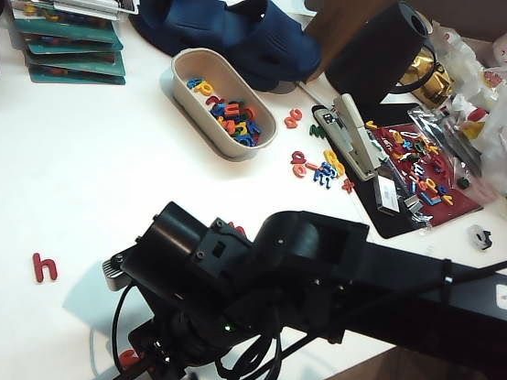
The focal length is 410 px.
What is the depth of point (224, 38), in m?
0.67
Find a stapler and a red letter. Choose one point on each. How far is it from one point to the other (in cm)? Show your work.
Stapler: at (345, 128), depth ≈ 75.5 cm
Red letter: at (37, 265), depth ≈ 44.2 cm
Offset across the image ≈ 47.0 cm
Depth offset = 75.5 - 44.2 = 31.3 cm
Distance = √(offset across the image² + depth offset²) = √(47.0² + 31.3²) = 56.5 cm
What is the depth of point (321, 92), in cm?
83.0
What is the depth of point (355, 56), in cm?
81.0
